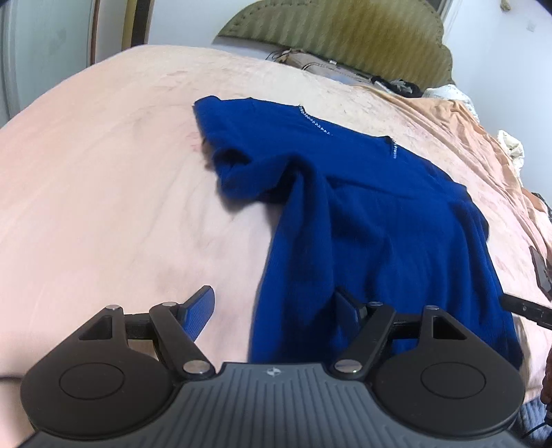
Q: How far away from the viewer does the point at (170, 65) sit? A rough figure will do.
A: 43 centimeters
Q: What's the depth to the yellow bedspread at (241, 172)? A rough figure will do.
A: no yellow bedspread in this image
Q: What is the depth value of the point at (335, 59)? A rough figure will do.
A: 135 centimeters
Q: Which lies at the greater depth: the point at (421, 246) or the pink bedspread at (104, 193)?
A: the point at (421, 246)
